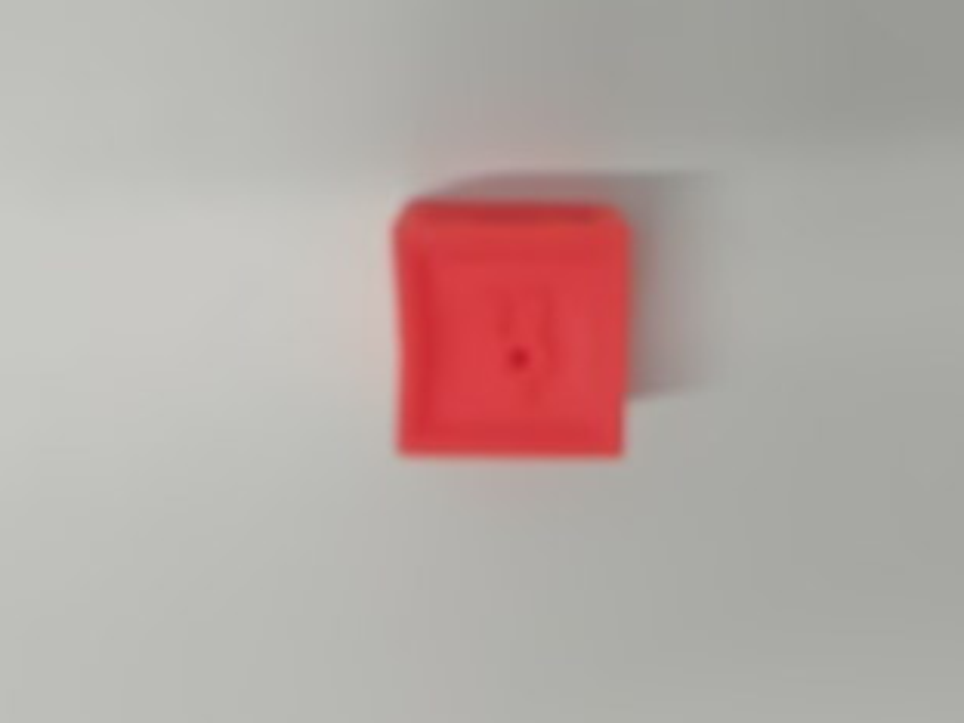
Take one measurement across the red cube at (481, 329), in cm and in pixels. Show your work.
True span ≈ 5.1 cm
Opposite edges: (400, 329), (625, 329)
Span in pixels = 625 - 400 = 225 px
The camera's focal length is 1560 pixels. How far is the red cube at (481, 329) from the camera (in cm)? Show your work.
Distance from the camera = focal length * true span / span in pixels = 1560 * 5.1 / 225 = 35.4 cm
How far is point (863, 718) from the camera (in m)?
0.438
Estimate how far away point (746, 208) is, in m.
0.398
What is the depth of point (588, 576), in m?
0.427
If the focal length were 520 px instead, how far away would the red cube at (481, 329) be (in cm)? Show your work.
Distance from the camera = focal length * true span / span in pixels = 520 * 5.1 / 225 = 11.8 cm
